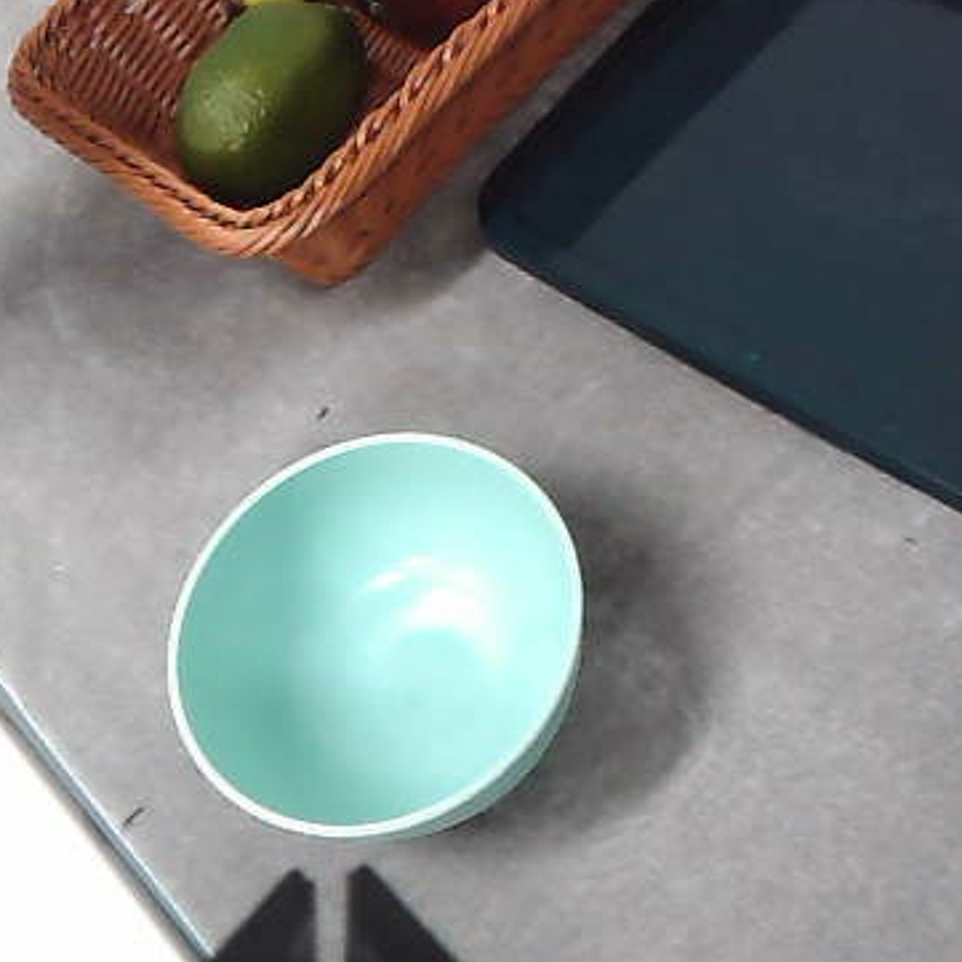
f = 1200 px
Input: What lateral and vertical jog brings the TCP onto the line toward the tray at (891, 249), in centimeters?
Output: right: 17.2 / up: 4.4
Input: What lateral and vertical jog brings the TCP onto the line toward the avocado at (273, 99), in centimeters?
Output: left: 1.8 / up: 8.9
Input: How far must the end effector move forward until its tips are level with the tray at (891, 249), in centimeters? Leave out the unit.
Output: 28.0
